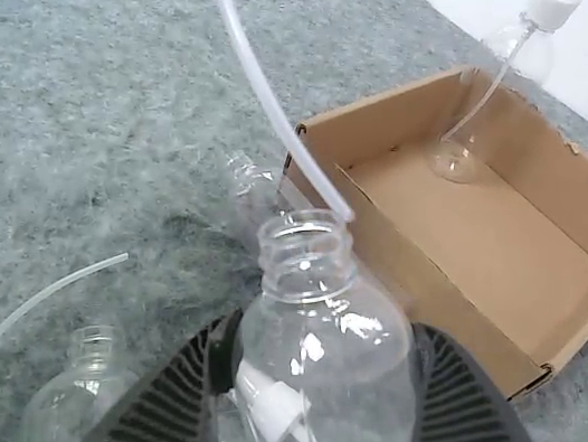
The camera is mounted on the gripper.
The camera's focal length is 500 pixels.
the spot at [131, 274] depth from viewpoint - 253 mm
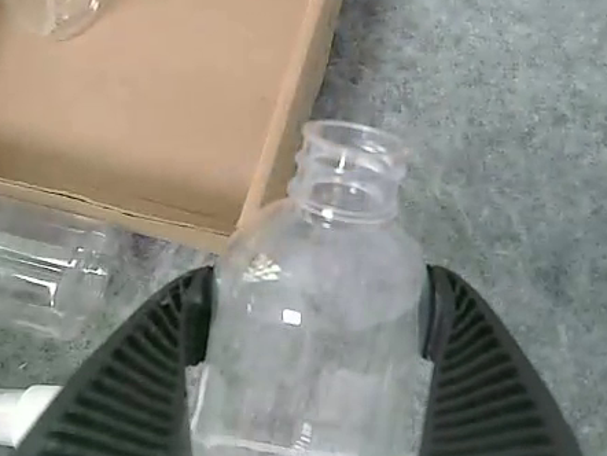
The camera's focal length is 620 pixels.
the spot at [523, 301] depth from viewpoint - 235 mm
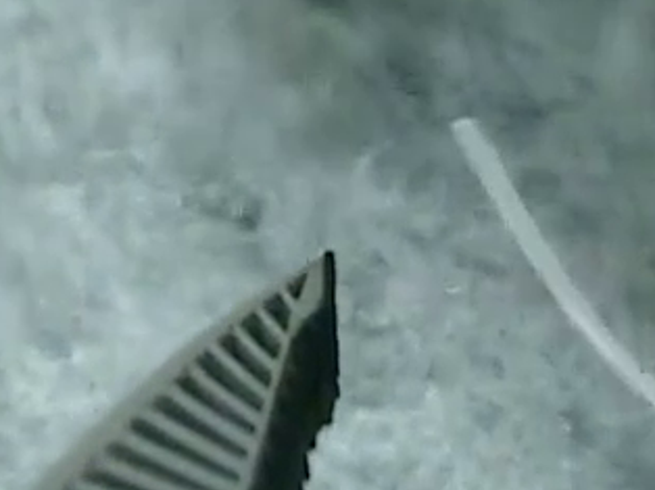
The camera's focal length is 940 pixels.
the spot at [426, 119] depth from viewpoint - 129 mm
